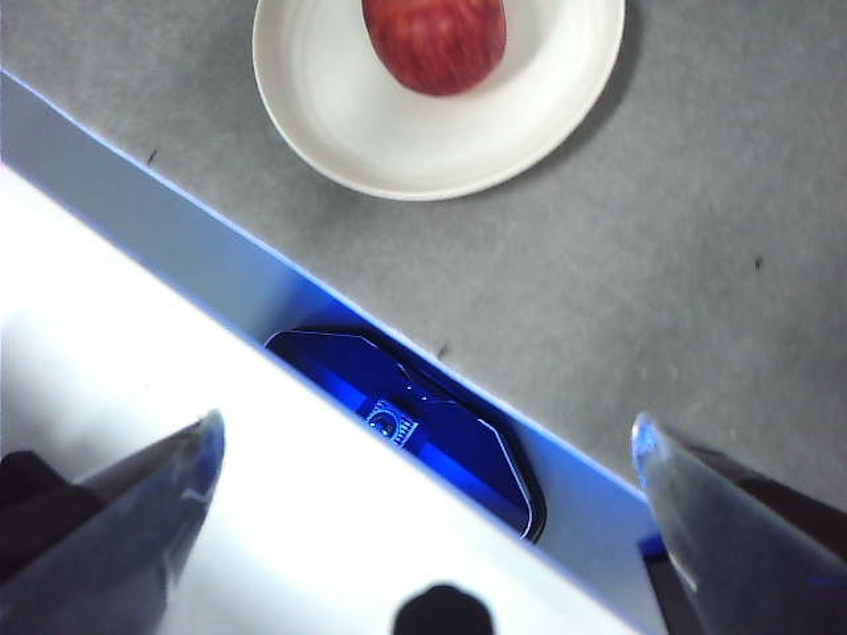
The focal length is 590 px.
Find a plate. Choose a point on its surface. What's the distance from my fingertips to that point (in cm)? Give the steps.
Where the fingertips would meet: pixel (433, 430), depth ≈ 13.4 cm
Plate: pixel (392, 142), depth ≈ 34.3 cm
Ahead = object depth − fingertip depth = 34.3 − 13.4 = 20.9 cm
Right of the fingertips ≈ -2.4 cm
Down from the fingertips ≈ -12.6 cm
Total distance = √(ahead² + right² + down²) = √(20.9² + (-2.4)² + (-12.6)²) = 24.5 cm
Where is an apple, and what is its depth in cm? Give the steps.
Pixel: (440, 46)
Edges: (375, 47), (504, 47)
Size in the image = 504 − 375 = 129 px
Real size ≈ 6.6 cm
Depth = focal length × real size ÷ size in the image = 590 × 6.6 ÷ 129 = 30.2 cm
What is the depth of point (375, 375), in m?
0.97
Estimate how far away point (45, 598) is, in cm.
7.7
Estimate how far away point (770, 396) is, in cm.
29.1
